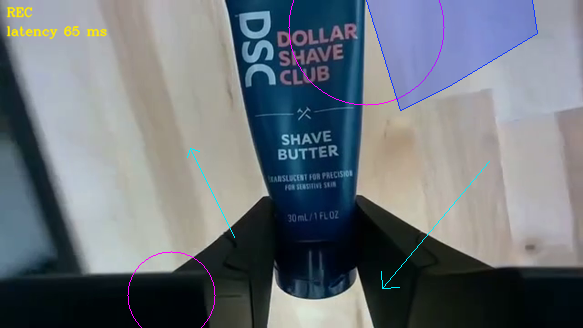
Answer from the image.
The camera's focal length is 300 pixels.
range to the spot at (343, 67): 3.3 inches.
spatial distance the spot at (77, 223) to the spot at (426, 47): 9.5 inches.
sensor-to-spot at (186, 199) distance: 7.4 inches.
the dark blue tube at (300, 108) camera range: 3.3 inches.
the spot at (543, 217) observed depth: 6.5 inches.
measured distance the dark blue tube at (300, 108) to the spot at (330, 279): 2.1 inches.
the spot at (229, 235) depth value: 3.0 inches.
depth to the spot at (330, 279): 3.6 inches.
